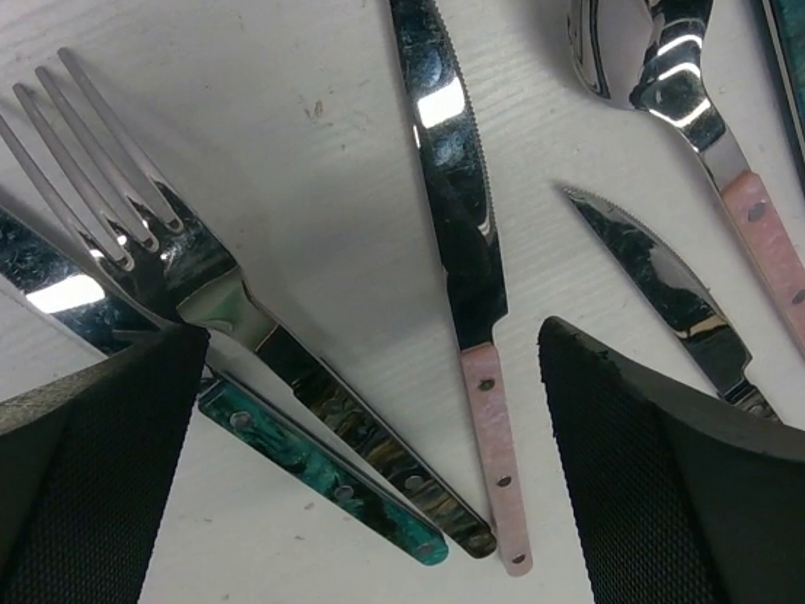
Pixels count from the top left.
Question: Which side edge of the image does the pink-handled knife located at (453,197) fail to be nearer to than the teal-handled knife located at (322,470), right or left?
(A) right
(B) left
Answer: B

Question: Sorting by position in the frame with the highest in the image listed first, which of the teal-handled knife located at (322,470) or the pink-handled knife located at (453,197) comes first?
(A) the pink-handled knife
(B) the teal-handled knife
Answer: A

